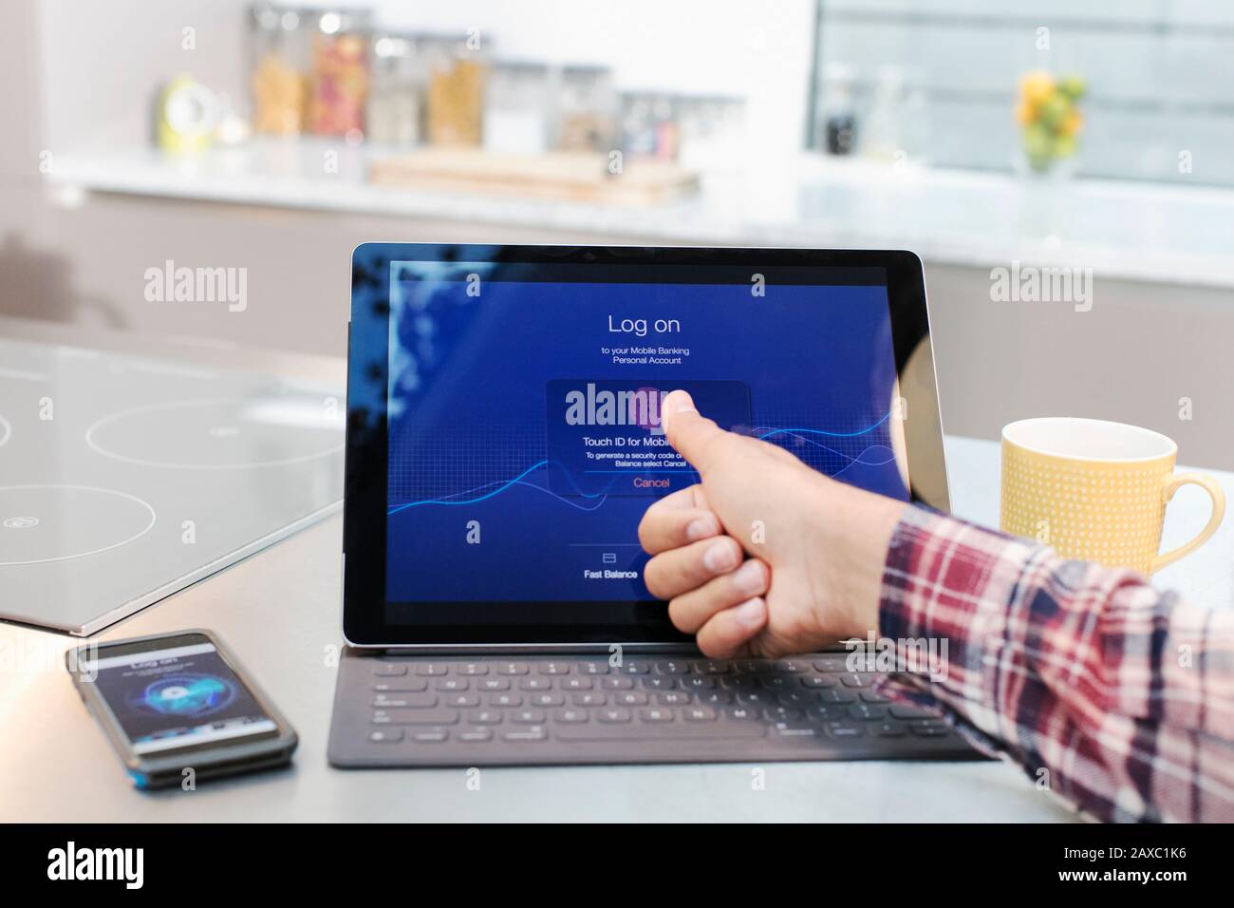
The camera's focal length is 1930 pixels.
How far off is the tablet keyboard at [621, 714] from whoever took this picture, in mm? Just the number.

898

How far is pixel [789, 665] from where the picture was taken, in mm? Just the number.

951

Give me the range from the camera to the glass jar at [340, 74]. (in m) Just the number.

2.942

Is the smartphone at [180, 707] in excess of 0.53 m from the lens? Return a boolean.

true

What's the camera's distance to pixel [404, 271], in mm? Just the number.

1010

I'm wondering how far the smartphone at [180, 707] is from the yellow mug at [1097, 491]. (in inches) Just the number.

18.5

